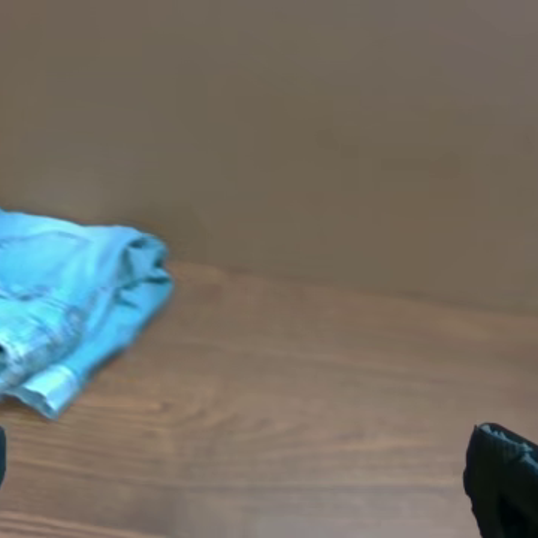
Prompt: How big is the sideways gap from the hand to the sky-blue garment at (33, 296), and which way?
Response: 200 millimetres to the left

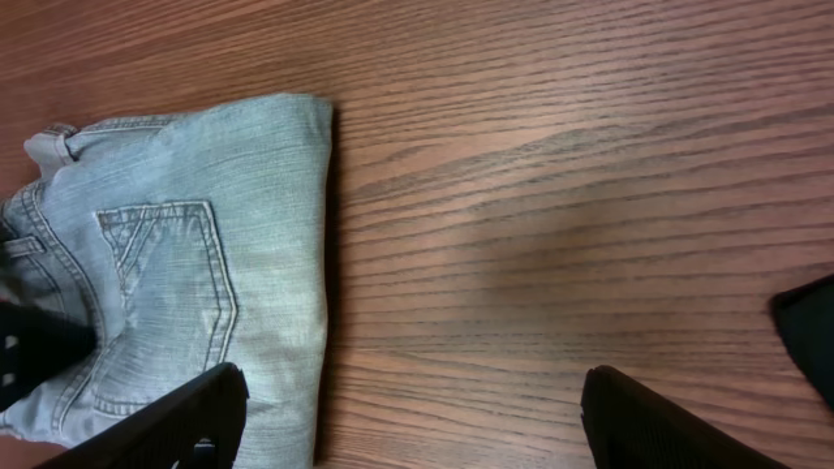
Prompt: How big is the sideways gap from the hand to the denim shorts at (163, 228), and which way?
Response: 157 millimetres to the left

